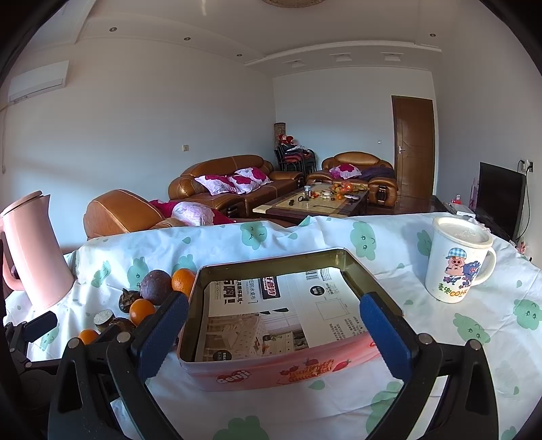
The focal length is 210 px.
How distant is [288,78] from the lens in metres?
3.77

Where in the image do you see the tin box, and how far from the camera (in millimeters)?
(271, 369), 135 millimeters

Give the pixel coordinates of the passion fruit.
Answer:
(155, 286)

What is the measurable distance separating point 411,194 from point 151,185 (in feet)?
15.01

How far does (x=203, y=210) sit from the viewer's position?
1.39 metres

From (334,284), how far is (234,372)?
18.7cm

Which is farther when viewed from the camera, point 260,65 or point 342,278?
point 260,65

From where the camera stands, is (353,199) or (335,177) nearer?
(353,199)

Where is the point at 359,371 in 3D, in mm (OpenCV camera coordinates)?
(80, 128, 150)

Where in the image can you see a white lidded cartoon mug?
[456, 259]

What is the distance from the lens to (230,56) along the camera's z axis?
268.8cm

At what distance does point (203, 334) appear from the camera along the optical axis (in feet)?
0.67

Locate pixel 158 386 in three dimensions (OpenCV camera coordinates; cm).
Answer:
(-10.9, 14.6, 13.5)

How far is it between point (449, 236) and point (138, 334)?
0.938 feet

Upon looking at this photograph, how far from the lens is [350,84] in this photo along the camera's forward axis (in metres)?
3.27

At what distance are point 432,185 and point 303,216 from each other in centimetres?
360.1

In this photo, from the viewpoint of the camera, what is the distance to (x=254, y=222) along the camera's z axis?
349 millimetres

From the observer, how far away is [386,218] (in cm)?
32.7

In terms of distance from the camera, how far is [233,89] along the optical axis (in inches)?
120.34

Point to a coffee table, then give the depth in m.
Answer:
(312, 203), 1.809 m

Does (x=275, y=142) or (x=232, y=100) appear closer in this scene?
(x=232, y=100)
